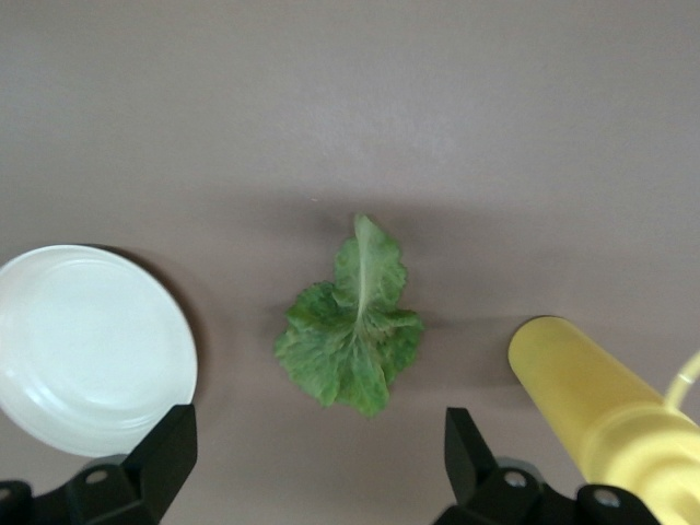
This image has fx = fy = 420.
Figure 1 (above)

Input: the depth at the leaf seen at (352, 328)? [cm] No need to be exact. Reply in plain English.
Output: Depth: 36 cm.
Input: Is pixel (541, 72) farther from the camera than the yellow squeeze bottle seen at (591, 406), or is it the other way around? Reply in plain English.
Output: Pixel (541, 72) sits farther back.
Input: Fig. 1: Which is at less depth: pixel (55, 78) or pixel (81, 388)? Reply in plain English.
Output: I'd say pixel (55, 78).
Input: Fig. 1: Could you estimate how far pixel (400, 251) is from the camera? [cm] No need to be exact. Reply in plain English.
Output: Depth: 35 cm.
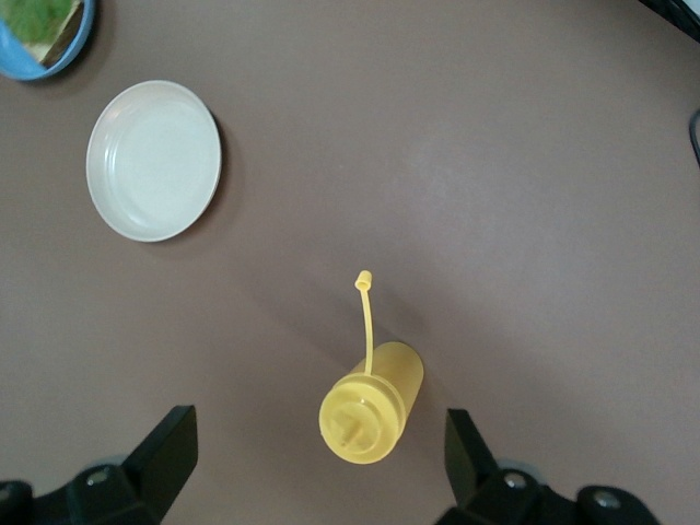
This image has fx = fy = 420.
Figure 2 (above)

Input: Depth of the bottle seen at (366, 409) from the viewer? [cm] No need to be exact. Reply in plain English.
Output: That's 30 cm.
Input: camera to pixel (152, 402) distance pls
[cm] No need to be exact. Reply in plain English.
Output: Approximately 55 cm.
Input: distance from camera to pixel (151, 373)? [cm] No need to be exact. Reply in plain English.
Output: Pixel (151, 373) sits about 55 cm away.
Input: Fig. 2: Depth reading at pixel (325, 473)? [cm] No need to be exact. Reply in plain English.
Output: Estimated at 49 cm.
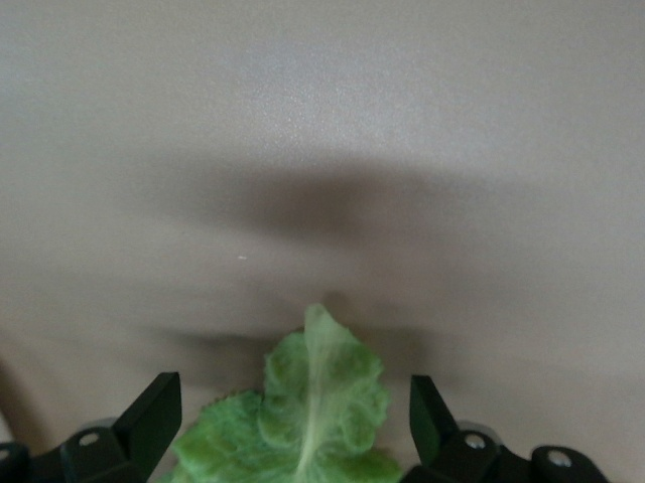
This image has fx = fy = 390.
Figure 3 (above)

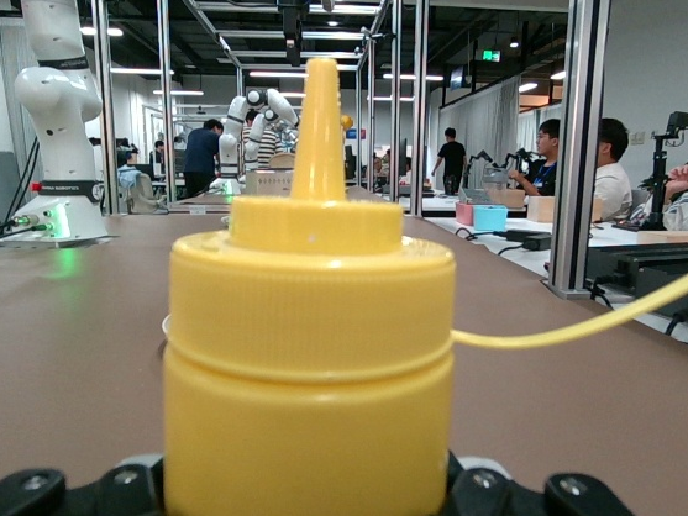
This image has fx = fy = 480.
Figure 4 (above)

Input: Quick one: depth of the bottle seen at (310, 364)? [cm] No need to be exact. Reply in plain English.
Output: 8 cm.
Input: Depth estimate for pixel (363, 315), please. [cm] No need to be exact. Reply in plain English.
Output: It's 8 cm away.
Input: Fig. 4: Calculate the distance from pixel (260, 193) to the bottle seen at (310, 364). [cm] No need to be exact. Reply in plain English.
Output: Roughly 130 cm.
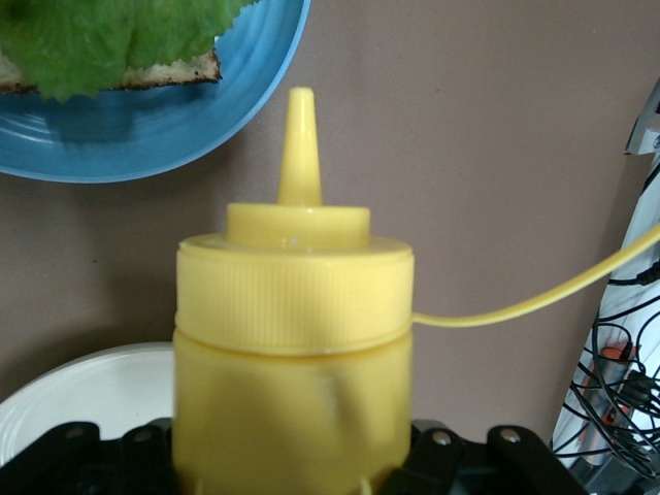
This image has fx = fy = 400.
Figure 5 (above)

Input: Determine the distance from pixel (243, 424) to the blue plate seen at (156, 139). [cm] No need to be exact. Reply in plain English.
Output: Looks like 16 cm.
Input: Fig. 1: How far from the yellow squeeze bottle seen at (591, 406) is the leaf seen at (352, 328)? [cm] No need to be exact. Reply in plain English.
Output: It comes to 18 cm.
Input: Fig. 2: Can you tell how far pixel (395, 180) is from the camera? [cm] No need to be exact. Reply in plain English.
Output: 47 cm or so.
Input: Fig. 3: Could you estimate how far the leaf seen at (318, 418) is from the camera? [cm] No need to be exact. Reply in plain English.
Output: Depth: 19 cm.
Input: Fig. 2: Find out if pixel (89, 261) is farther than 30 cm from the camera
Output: Yes.
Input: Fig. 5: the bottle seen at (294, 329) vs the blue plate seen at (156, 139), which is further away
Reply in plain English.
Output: The blue plate is more distant.
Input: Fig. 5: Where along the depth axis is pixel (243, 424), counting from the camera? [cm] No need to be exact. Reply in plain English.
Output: 8 cm or so.
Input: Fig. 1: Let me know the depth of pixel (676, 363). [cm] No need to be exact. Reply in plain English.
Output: 36 cm from the camera.
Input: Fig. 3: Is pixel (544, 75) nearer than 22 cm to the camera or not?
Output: Yes.
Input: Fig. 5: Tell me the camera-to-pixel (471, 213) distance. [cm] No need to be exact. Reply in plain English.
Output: The camera is 31 cm from pixel (471, 213).
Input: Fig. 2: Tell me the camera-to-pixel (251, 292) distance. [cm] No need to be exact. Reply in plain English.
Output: It's roughly 51 cm from the lens.
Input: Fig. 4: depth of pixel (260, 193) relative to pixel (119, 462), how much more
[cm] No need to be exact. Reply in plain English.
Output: By about 105 cm.
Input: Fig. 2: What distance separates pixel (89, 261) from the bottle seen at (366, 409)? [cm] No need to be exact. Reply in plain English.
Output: It's about 48 cm.
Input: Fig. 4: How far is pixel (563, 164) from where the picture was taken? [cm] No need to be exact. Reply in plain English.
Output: I'd say 69 cm.
